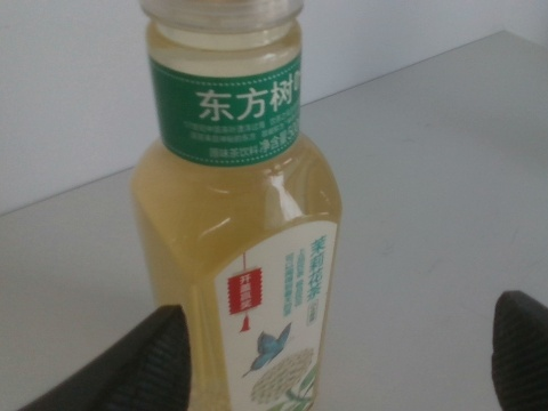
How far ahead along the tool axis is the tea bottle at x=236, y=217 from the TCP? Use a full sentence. The approach-axis offset between the TCP and the tea bottle at x=236, y=217 is 3.0 cm.
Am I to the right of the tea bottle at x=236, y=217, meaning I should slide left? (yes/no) yes
